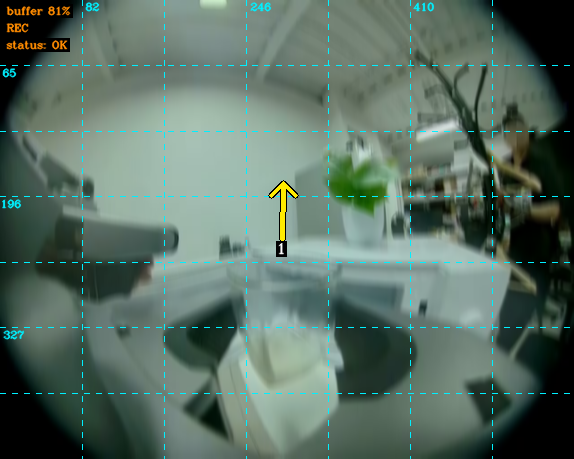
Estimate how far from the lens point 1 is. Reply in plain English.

From the viewpoint of this photo, point 1 is 110.1 centimeters away.

